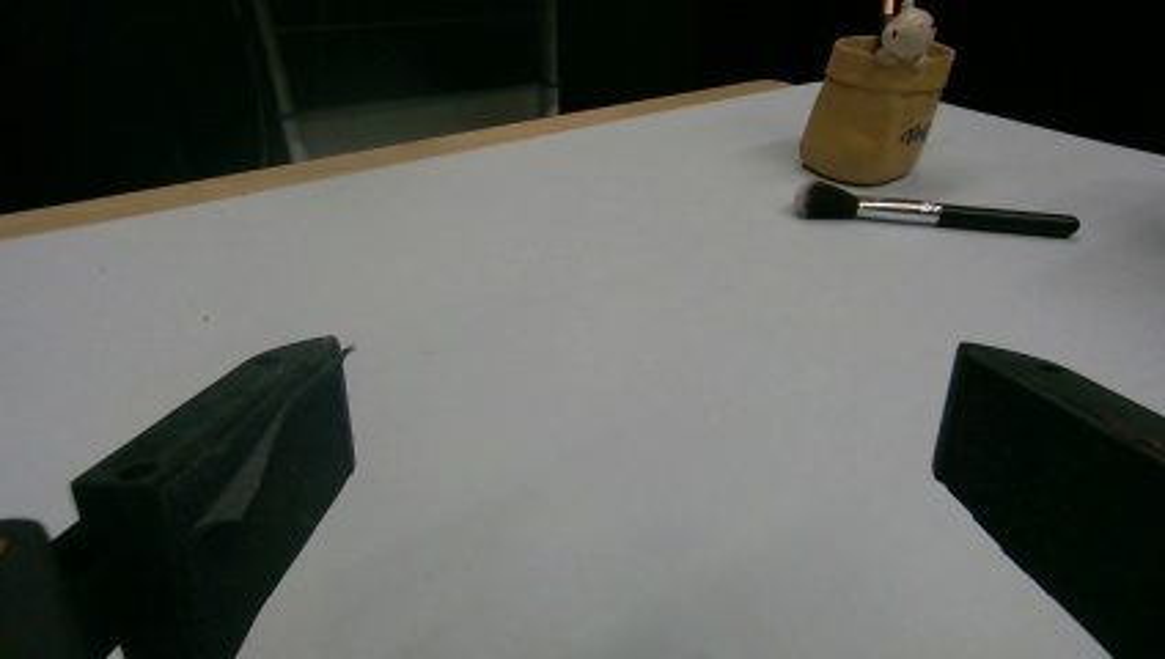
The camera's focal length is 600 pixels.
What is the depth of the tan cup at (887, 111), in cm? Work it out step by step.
True span ~ 7.2 cm
Edges: (822, 89), (931, 127)
Apparent span = sqrt((931 - 822)**2 + (127 - 89)**2) = 115 px
Depth = focal length * true span / apparent span = 600 * 7.2 / 115 = 37.6 cm
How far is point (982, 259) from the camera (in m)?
0.31
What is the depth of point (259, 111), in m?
1.47
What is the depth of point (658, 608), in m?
0.15
